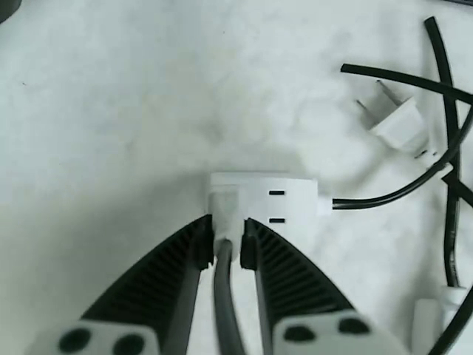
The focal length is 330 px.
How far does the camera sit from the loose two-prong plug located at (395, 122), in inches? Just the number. 6.3
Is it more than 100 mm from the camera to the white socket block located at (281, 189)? yes
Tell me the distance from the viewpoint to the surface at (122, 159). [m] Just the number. 0.161
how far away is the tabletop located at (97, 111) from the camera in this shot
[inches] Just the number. 6.4
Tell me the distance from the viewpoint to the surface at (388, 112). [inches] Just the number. 6.5
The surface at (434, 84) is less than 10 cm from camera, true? no
